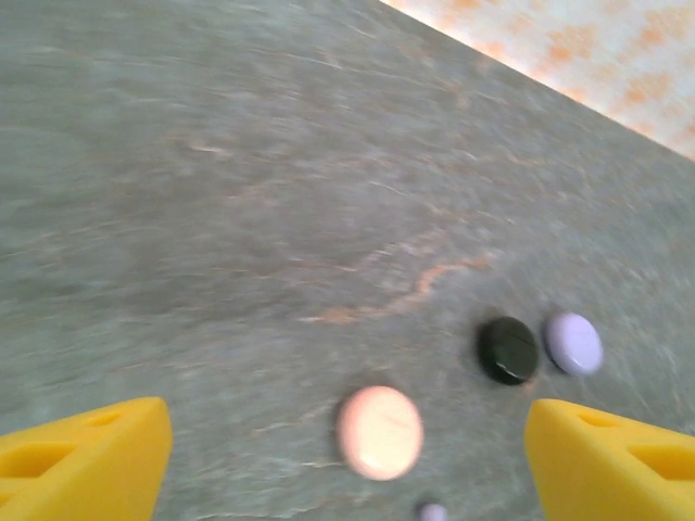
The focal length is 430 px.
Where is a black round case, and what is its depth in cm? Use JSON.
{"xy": [508, 350], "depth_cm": 29.6}
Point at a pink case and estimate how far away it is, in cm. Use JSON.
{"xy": [379, 431], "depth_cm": 23.0}
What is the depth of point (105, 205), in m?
0.225
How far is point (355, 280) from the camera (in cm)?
28.1
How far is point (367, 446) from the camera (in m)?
0.225
